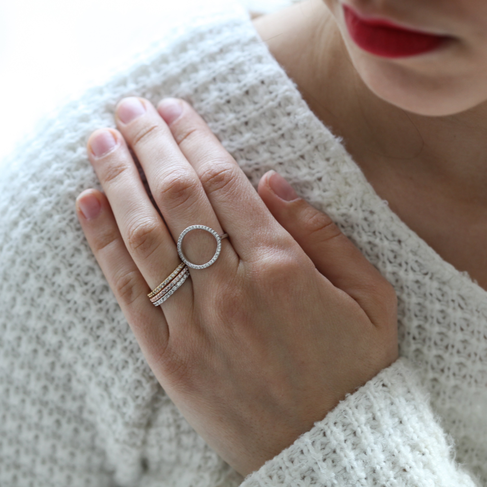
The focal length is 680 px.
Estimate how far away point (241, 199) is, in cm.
27.7
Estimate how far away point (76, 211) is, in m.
0.29
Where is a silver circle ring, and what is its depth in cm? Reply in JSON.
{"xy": [216, 251], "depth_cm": 27.3}
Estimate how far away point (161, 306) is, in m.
0.28
